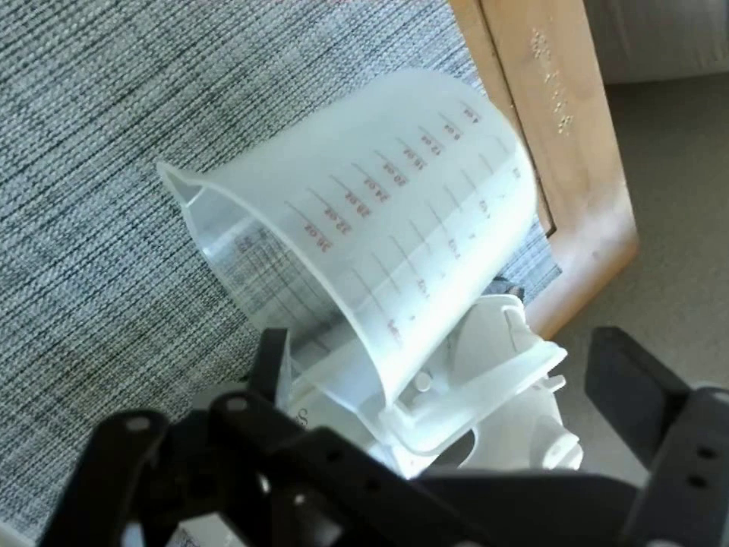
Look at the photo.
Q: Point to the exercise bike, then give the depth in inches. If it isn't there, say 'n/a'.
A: n/a
